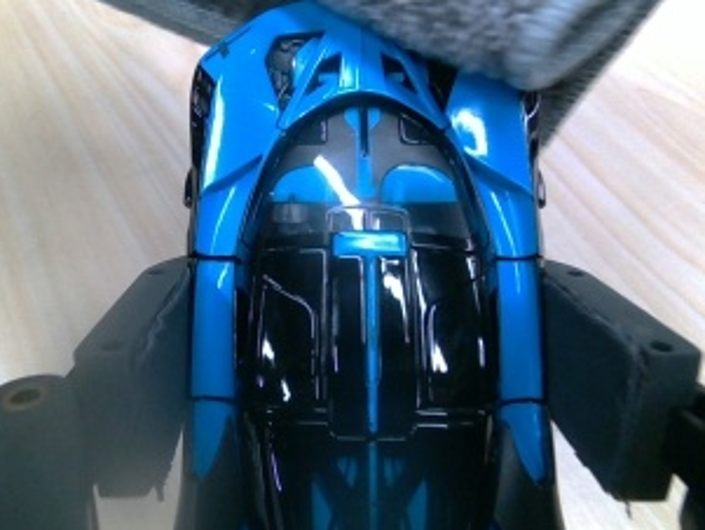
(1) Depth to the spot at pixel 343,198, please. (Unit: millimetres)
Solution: 81 millimetres
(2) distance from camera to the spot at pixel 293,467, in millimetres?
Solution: 78 millimetres
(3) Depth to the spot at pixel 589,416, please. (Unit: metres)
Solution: 0.077 metres
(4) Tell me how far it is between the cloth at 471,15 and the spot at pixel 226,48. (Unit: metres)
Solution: 0.042 metres
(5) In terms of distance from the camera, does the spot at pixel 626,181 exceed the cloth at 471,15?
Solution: Yes
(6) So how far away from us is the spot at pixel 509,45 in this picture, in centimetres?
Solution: 8.5 centimetres
